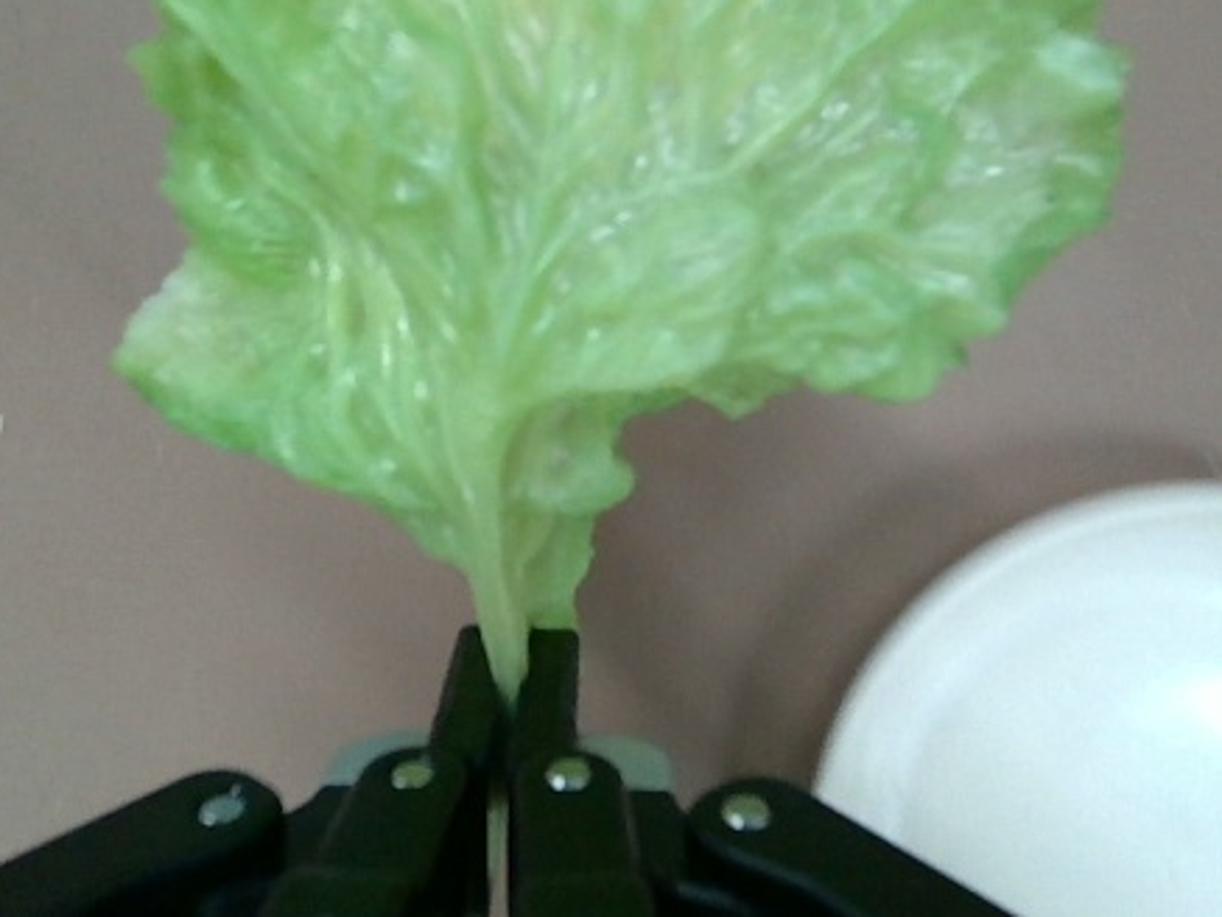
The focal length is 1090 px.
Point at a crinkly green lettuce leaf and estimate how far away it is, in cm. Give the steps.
Location: (627, 60)
Edges: (169, 172), (1120, 75)
Size in pixels = sqrt((1120 - 169)**2 + (172 - 75)**2) = 956 px
Physical size ~ 12.4 cm
Distance from the camera = focal length * physical size / size in pixels = 1090 * 12.4 / 956 = 14.1 cm
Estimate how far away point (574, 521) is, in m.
0.159
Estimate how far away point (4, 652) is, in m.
0.320
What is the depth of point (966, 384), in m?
0.300
